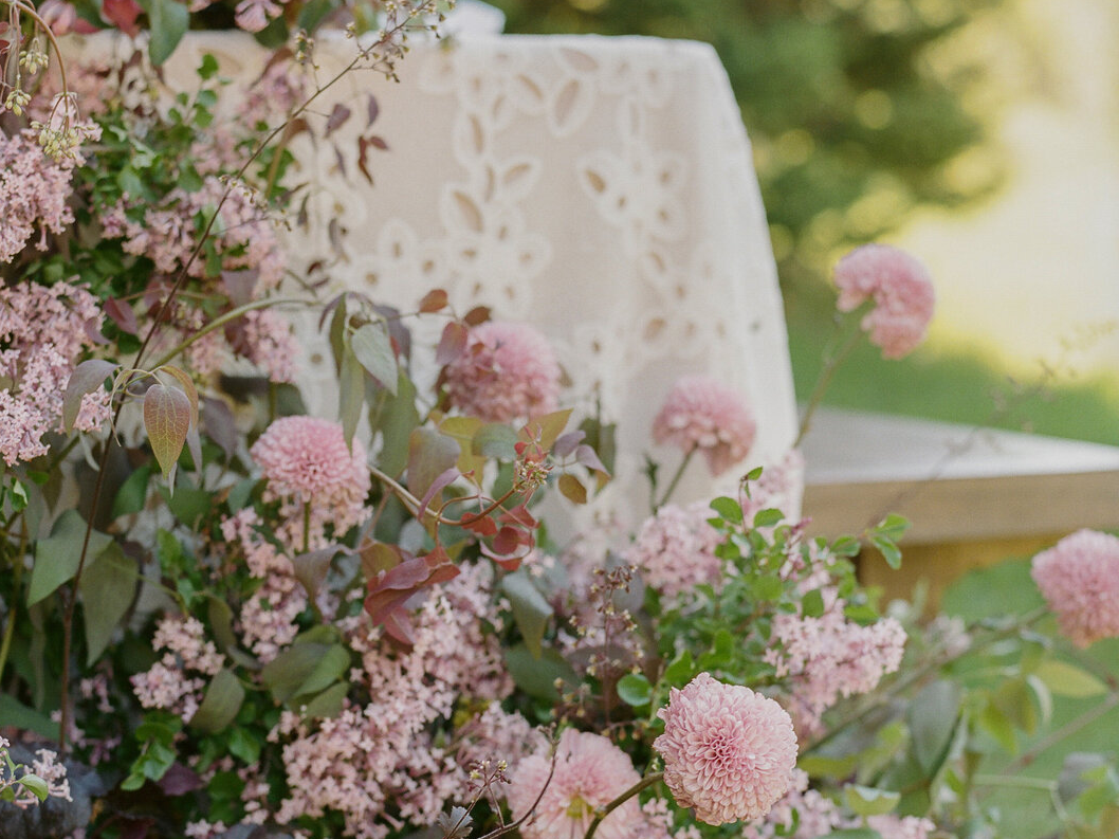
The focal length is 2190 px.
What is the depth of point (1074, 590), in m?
1.271
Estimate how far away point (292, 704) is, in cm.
117.2
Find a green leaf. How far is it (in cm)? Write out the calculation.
Location: (107, 595)
Endpoints: (89, 667), (118, 545)
Size in the image = sqrt((118 - 89)^2 + (667 - 545)^2) = 125 px
Actual size: about 6.6 cm
Distance = focal length * actual size / size in the image = 2190 * 6.6 / 125 = 115.6 cm
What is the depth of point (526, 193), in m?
1.390
